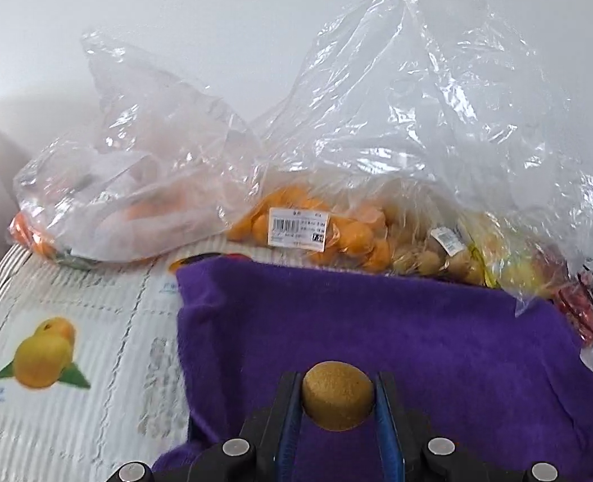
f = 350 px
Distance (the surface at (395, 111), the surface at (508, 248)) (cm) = 19.2
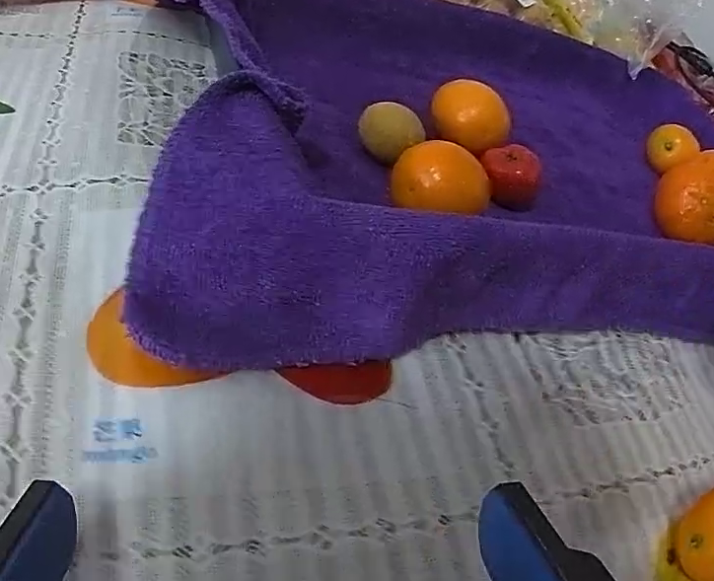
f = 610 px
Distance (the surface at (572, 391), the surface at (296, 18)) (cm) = 22.0
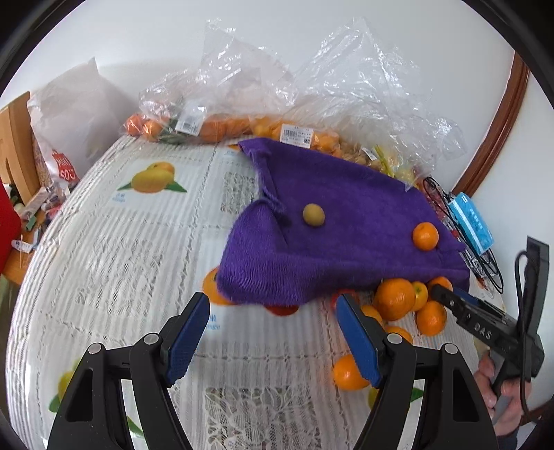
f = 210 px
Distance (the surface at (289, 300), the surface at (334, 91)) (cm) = 23.5
